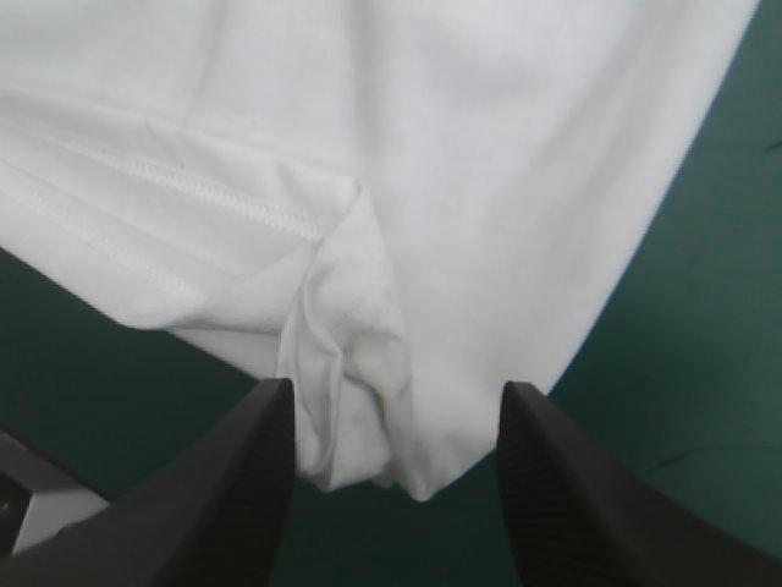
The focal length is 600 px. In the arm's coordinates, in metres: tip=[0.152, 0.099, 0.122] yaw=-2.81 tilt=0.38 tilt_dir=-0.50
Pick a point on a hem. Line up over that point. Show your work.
Hem: at (354, 391)
Going straight down, the gripper lands at: (433, 372)
Error right in the image ~ -0.020 m
Error up in the image ~ -0.005 m
Image right, in the arm's axes = (cos(yaw), sin(yaw)) = (cos(-2.81), sin(-2.81)) = (-0.946, -0.326)
Image up, in the arm's axes = (-sin(yaw), cos(yaw)) = (0.326, -0.946)
Move = error right * image right + error up * image up = -0.020 * (-0.946, -0.326) + (-0.005) * (0.326, -0.946) = (0.017, 0.011) m
New position = tip + move = (0.152, 0.099) + (0.017, 0.011) = (0.169, 0.110) m
Distance to move = sqrt(0.017**2 + 0.011**2) = 0.02025 m
Lined up already (within 0.02 m)? 0.02025 >= 0.02, so no
